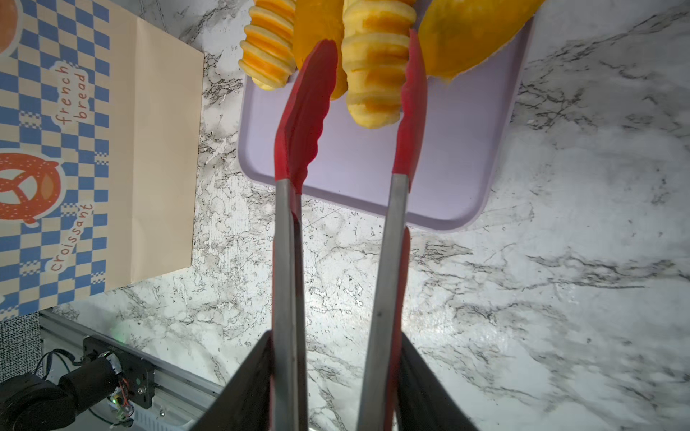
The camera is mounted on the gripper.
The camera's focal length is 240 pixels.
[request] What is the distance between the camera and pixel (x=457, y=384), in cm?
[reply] approx. 22cm
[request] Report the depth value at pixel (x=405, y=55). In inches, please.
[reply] approx. 7in
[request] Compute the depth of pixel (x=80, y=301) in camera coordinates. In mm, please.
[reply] approx. 487mm
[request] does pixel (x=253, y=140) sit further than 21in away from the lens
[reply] no
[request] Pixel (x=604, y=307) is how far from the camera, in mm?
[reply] approx. 182mm
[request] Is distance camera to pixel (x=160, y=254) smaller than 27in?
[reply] yes
